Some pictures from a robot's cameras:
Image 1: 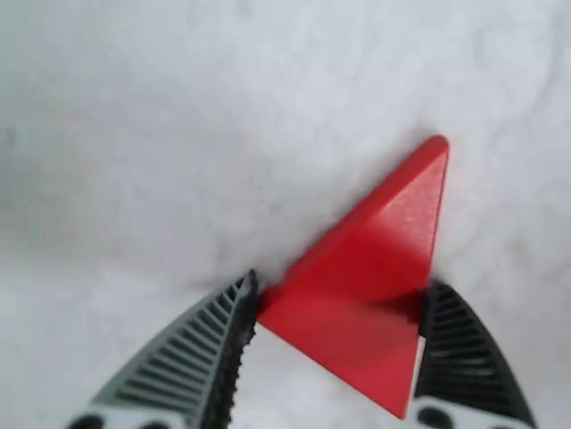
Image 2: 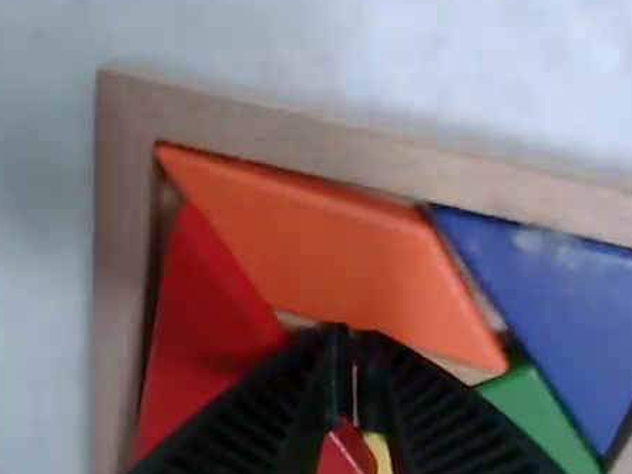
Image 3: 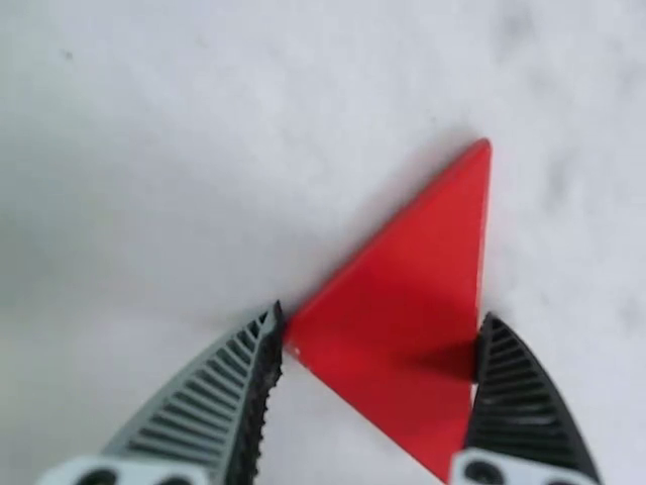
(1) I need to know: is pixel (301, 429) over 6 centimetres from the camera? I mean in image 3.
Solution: yes
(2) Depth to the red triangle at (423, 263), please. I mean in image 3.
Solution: about 10 centimetres
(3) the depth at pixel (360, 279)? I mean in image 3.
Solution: about 11 centimetres
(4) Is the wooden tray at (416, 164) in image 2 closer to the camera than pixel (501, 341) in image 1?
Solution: yes
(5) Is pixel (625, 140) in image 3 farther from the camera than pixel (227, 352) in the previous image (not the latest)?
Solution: no
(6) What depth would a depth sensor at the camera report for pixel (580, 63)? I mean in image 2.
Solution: about 10 centimetres
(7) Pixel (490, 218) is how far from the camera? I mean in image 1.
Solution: about 11 centimetres
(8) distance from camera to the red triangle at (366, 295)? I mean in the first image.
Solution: about 11 centimetres
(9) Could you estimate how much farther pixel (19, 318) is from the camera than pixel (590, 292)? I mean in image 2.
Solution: about 3 centimetres
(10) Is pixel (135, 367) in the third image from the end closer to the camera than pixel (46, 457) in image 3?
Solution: yes
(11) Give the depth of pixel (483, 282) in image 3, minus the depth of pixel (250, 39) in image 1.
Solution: 3 centimetres
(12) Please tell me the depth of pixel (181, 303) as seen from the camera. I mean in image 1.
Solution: about 12 centimetres
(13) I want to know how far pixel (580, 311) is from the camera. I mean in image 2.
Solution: about 11 centimetres
